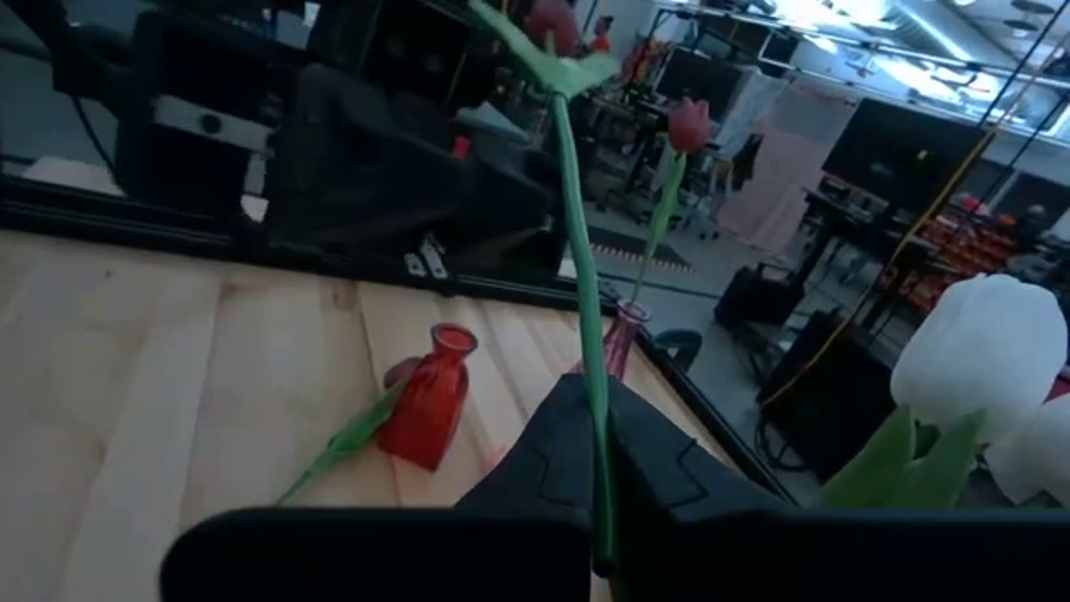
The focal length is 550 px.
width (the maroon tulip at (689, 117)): 4 centimeters.
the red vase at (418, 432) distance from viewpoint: 42 centimeters.
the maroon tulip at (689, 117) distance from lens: 48 centimeters.
